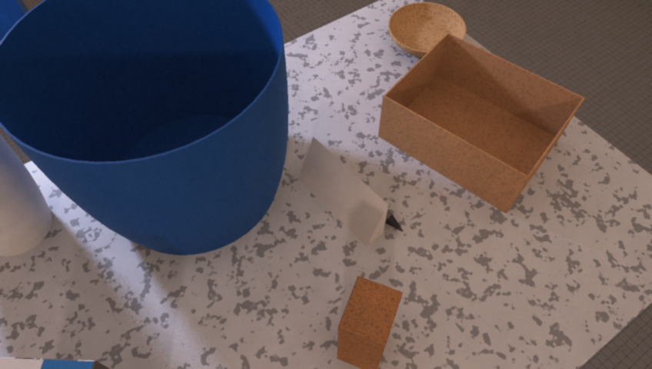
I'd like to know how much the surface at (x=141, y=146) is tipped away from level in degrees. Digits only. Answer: 0
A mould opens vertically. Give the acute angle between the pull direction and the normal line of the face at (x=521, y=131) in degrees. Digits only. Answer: 0
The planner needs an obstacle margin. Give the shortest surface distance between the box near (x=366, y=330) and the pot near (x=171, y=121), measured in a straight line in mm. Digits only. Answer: 122
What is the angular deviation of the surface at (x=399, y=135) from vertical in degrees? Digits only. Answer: 0
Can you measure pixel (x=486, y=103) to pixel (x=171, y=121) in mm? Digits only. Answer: 394
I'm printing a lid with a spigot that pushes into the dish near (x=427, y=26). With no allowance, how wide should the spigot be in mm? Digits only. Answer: 102
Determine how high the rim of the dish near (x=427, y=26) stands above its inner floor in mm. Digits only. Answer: 19
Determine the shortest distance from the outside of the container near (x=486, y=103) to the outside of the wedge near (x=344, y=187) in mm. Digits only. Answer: 87
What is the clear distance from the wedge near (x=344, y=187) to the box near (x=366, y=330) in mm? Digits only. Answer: 75
